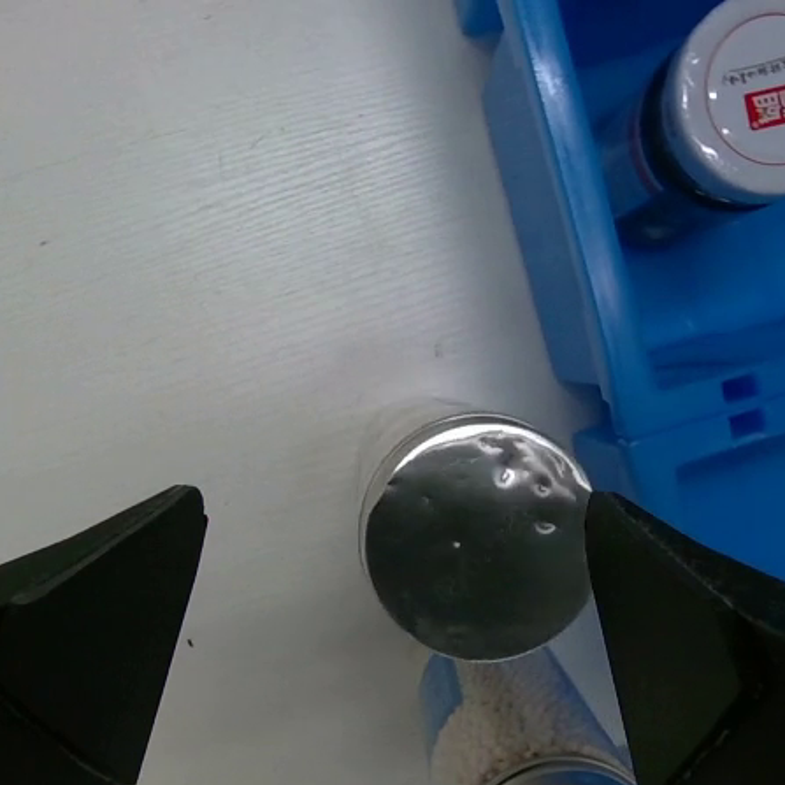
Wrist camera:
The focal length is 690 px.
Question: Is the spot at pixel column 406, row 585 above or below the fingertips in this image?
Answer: The spot at pixel column 406, row 585 appears below the fingertips in the image.

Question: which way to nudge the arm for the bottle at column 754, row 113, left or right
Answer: Looks like right.

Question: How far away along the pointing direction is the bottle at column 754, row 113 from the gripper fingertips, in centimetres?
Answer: 12.1 centimetres forward.

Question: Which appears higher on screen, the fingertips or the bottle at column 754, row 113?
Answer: The bottle at column 754, row 113 is higher in the picture.

